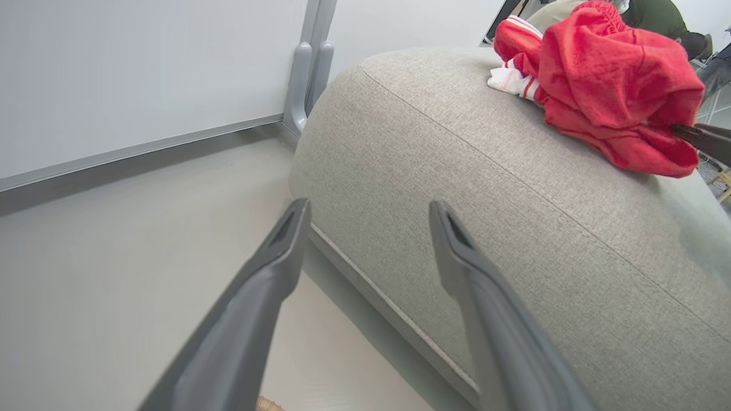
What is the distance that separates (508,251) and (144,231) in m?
0.49

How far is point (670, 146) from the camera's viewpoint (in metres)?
0.26

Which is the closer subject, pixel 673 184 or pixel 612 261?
pixel 612 261

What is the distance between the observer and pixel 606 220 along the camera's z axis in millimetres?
246

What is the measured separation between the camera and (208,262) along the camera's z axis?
1.436 ft

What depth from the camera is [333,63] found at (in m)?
0.66

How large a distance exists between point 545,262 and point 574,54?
0.627 feet

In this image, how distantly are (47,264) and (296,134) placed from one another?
45.4 centimetres

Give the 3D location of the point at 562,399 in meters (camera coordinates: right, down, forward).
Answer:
(0.034, 0.033, 0.050)

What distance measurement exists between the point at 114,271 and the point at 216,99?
0.30 meters

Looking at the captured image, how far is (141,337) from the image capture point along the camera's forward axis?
34.7cm

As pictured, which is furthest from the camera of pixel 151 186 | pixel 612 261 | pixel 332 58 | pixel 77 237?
pixel 332 58

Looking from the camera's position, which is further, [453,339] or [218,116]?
[218,116]

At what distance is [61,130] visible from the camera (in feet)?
1.14

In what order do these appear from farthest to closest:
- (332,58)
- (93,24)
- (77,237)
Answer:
(332,58) > (77,237) > (93,24)

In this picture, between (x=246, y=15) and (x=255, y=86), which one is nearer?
(x=246, y=15)

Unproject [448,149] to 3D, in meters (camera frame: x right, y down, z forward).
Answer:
(0.079, -0.053, 0.278)

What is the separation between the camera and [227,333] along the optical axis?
62 mm

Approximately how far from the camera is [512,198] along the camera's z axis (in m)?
0.26

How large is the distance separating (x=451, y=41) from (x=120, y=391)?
48.04 inches

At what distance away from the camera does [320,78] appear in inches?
24.97

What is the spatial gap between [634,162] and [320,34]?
1.791 ft

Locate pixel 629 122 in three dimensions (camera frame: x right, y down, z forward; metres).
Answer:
(0.237, -0.075, 0.255)
